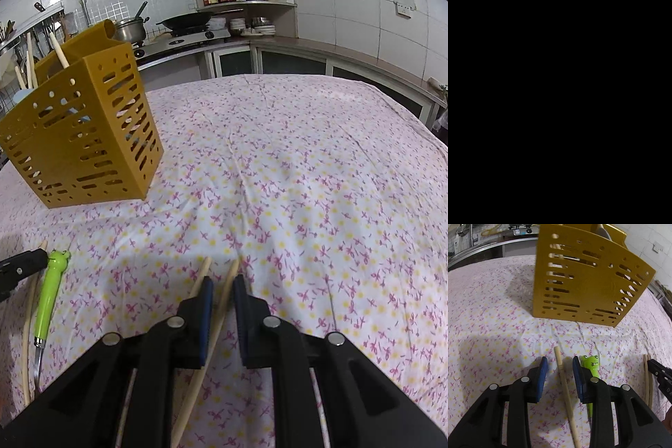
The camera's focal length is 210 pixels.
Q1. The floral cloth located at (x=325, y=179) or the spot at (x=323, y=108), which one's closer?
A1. Pretty sure it's the floral cloth located at (x=325, y=179).

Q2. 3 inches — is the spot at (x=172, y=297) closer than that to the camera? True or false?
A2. false

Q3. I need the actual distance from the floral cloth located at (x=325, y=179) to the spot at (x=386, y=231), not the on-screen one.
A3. Around 2.7 inches.

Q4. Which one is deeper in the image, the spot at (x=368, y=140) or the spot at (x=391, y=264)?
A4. the spot at (x=368, y=140)

